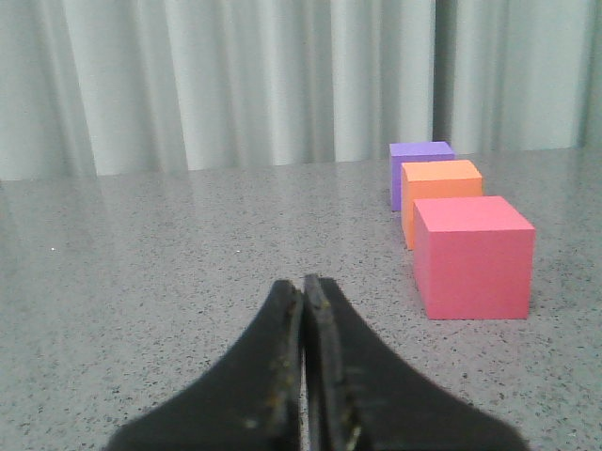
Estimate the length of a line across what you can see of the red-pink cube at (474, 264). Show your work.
Real size ~ 8.1 cm
Edges: (474, 197), (474, 318)
Size in pixels = 318 - 197 = 121 px
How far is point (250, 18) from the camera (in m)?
0.663
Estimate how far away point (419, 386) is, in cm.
6.8
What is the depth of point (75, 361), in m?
0.279
